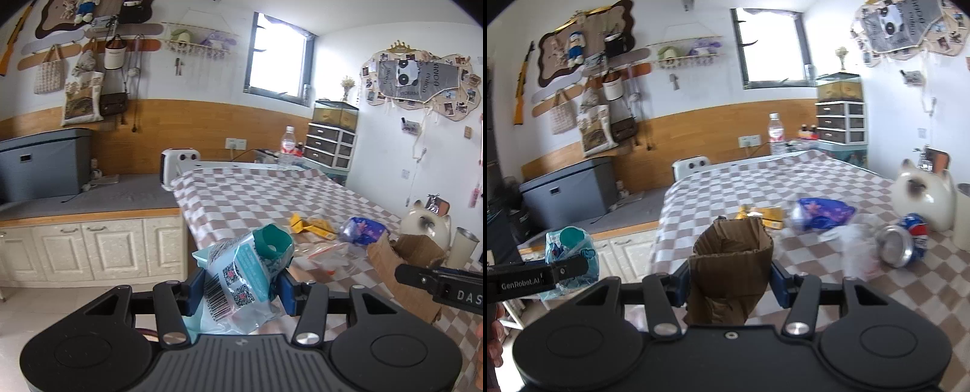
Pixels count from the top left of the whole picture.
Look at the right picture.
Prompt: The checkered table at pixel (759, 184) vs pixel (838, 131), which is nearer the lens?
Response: The checkered table at pixel (759, 184).

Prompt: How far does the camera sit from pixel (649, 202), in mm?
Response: 1414 mm.

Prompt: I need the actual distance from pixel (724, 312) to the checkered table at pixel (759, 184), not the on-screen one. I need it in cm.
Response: 61 cm.

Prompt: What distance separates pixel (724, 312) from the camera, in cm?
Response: 12 cm.

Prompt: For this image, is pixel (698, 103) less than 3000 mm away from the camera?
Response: Yes.

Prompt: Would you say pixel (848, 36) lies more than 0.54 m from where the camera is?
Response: Yes.

